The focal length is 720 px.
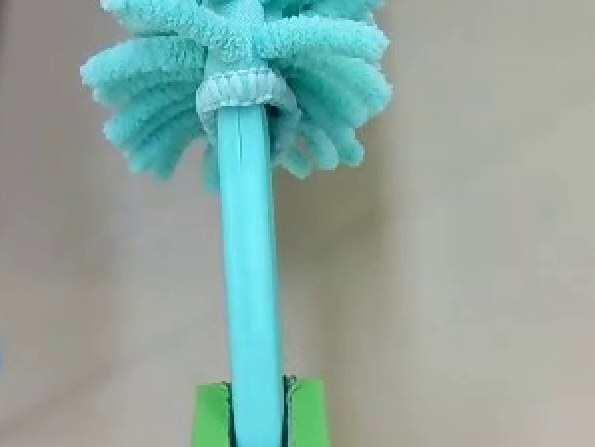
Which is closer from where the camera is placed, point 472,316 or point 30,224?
point 472,316

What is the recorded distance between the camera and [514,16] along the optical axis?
385 mm

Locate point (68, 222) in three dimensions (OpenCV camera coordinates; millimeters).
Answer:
(-124, 0, 380)

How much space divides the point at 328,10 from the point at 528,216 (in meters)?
0.25

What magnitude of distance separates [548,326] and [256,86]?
266 millimetres

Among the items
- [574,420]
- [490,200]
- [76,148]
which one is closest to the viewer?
[574,420]

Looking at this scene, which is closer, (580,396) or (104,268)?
(580,396)

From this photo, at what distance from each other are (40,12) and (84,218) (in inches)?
5.55

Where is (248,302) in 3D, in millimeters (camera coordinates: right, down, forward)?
(-9, 14, 129)

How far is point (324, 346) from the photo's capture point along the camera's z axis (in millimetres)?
351

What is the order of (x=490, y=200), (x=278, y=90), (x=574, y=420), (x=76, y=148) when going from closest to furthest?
(x=278, y=90) → (x=574, y=420) → (x=490, y=200) → (x=76, y=148)

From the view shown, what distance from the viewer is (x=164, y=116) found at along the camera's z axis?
0.460ft

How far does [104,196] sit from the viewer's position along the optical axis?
0.38 meters

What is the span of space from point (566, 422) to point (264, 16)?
0.915ft

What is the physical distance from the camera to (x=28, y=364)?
0.36 metres

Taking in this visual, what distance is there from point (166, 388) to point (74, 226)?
102mm

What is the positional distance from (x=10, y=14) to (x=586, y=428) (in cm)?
40.8

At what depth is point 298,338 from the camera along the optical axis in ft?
1.16

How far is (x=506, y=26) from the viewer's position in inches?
15.13

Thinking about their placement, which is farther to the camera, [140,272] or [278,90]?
[140,272]

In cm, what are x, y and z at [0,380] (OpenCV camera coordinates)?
(-15.8, 8.5, 36.1)

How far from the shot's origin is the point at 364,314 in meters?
0.35

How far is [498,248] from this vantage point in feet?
1.16
